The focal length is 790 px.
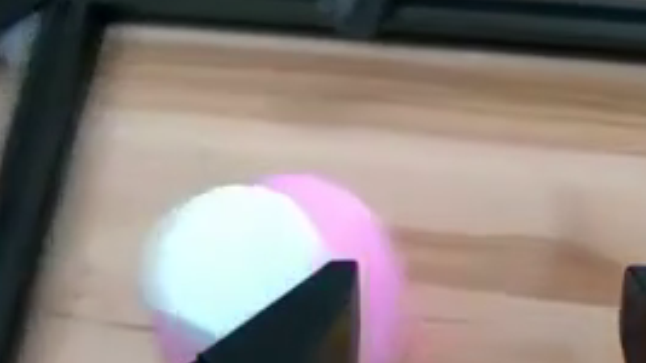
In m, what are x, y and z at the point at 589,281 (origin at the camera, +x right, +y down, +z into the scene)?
(0.096, 0.036, 0.273)

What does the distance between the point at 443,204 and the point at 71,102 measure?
0.150m

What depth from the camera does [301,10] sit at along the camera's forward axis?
30.9 cm

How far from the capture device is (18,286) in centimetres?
29.9

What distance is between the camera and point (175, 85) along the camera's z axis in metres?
0.325

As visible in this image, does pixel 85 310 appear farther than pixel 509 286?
Yes

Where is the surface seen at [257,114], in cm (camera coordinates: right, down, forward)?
(-2.5, -2.6, 31.5)

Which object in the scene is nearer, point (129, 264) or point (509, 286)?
point (509, 286)

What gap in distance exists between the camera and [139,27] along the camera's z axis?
33.5 cm

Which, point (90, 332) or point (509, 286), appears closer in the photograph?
point (509, 286)

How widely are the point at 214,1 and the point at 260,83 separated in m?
0.037

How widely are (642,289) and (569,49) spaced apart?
0.224m

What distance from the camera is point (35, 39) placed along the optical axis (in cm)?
31.7

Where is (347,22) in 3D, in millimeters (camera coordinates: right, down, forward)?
(10, -59, 290)

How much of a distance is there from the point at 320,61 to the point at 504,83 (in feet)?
0.242

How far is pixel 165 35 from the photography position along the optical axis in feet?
1.090

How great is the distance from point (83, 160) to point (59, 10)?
0.060m

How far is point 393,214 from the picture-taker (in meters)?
0.293

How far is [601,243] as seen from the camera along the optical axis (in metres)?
0.276

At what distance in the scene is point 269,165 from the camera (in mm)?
308

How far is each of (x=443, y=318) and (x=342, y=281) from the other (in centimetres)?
19.1
